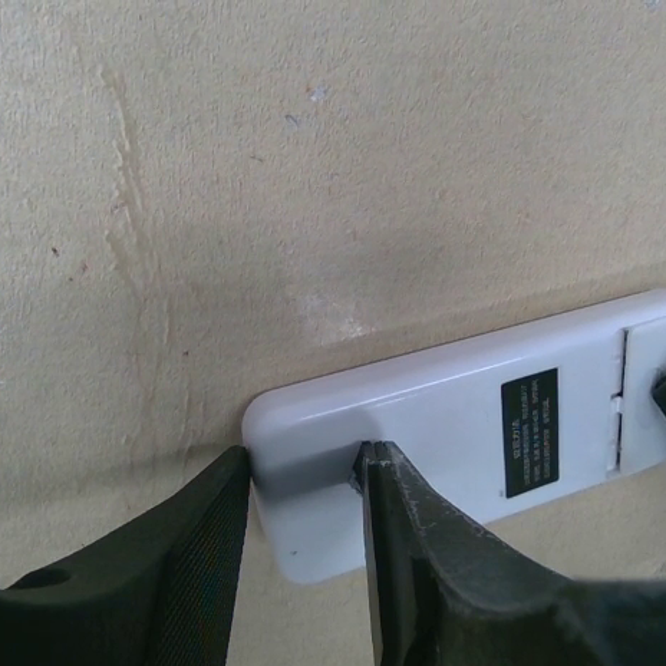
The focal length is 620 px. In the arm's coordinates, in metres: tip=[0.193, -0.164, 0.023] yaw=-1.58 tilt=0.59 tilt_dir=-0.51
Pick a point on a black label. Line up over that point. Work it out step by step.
Black label: pixel (528, 394)
Spot straight below the gripper: (313, 451)
Gap right in the image ≈ 0.057 m
Gap up in the image ≈ 0.010 m
Image right, in the arm's axes = (cos(yaw), sin(yaw)) = (cos(-1.58), sin(-1.58)) = (-0.009, -1.000)
Image up, in the arm's axes = (-sin(yaw), cos(yaw)) = (1.000, -0.009)
Move = gap right × image right + gap up × image up = 0.057 × (-0.009, -1.000) + 0.010 × (1.000, -0.009) = (0.009, -0.057) m
New position = tip + move = (0.193, -0.164) + (0.009, -0.057) = (0.202, -0.221) m
Distance to move = √(0.009² + (-0.057)²) = 0.058 m
Lined up already (within 0.02 m)? 0.058 ≥ 0.02, so no
